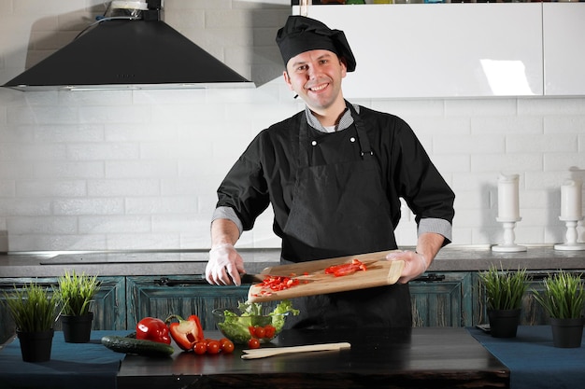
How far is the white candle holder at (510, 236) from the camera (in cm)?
507.8
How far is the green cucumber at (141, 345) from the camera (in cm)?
275.2
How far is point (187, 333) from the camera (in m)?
2.840
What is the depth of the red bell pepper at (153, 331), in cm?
287.1
